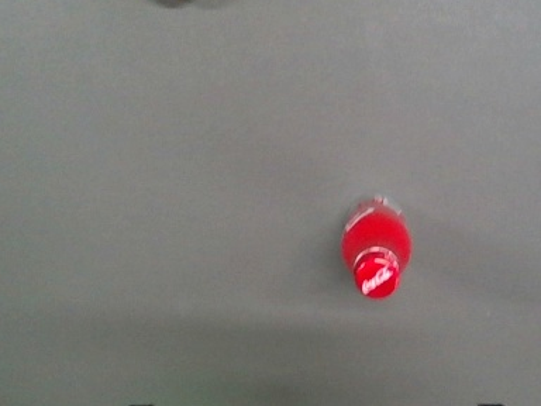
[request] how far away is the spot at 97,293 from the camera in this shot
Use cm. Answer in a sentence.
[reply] The spot at 97,293 appears at a camera distance of 54.6 cm.
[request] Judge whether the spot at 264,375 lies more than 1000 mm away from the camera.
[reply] Nope.
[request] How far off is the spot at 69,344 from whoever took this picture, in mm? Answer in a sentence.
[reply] From the lens, the spot at 69,344 is about 559 mm away.
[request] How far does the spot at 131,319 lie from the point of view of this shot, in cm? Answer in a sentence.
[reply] The depth of the spot at 131,319 is 54.5 cm.
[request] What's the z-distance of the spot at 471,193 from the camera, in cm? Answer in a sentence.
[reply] In this image, the depth of the spot at 471,193 is roughly 47.8 cm.
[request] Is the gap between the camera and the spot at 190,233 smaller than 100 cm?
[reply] Yep.
